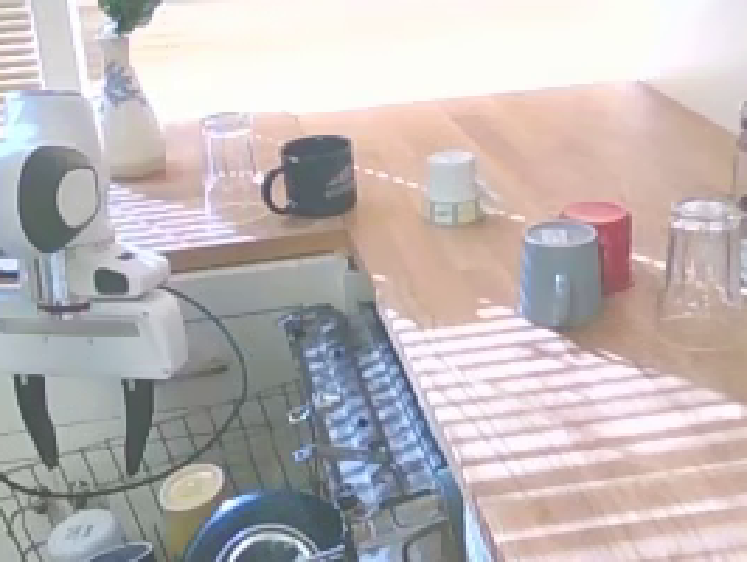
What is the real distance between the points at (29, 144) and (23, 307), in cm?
19.0
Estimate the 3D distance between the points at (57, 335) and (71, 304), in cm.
4.0
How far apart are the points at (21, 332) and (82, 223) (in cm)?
16.6
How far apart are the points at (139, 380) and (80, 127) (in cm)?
23.1
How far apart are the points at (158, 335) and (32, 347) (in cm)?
12.9
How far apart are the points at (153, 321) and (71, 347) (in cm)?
9.0
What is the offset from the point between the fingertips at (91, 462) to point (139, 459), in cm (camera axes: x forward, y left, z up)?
-1.1, -4.8, 0.5
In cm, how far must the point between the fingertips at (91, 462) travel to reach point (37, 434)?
5.6
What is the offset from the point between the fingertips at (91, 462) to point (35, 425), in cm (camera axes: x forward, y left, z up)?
-0.9, 5.0, 3.6
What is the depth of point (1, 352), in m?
1.00
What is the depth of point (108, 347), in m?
0.98
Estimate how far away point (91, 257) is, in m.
0.95
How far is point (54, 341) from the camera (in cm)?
98.9
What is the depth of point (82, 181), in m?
0.89
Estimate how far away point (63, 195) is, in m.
0.86
